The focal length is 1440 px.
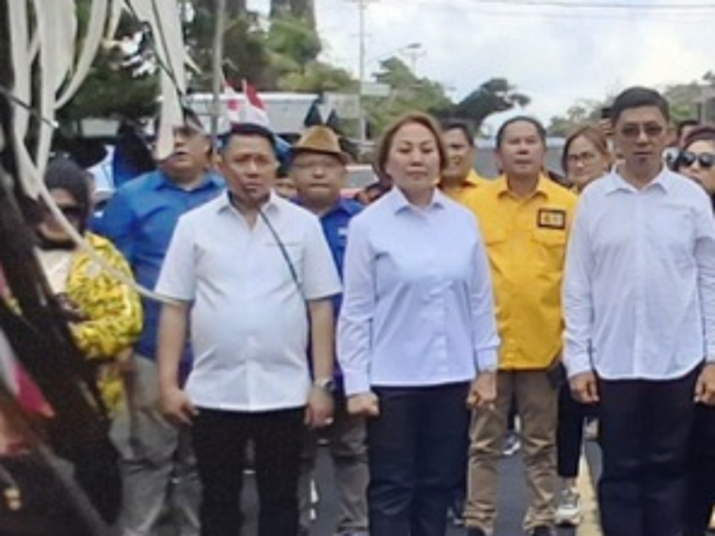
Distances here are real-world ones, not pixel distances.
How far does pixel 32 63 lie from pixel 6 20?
0.04 metres

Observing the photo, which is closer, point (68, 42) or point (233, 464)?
point (68, 42)

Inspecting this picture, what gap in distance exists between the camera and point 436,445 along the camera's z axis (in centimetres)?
498

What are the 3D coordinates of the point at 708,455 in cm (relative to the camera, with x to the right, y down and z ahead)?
(146, 78, 592)

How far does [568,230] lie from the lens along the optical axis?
5.87 metres

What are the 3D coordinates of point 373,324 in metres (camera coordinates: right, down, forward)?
(0.05, 0.19, 4.92)

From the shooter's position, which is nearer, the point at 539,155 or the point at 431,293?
the point at 431,293

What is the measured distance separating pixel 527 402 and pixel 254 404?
1.51m

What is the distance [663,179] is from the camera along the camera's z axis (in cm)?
504

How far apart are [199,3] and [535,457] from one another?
4834 millimetres

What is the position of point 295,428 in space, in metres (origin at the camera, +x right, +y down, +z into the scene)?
(-0.20, 0.53, 4.81)

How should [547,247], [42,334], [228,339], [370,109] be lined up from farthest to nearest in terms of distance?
[370,109] → [547,247] → [228,339] → [42,334]

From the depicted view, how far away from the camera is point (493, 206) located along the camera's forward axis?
19.5ft

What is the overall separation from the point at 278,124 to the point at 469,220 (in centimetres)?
826

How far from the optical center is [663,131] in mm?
4972

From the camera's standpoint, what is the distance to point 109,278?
2.78 feet

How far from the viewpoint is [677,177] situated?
506 cm

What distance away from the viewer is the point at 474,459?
18.5 ft

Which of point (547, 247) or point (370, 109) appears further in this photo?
point (370, 109)

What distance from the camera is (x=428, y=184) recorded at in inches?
196

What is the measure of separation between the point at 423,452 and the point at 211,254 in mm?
1032

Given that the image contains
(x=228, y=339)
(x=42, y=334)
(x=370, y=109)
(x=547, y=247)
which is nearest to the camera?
(x=42, y=334)

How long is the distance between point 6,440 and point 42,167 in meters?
0.14
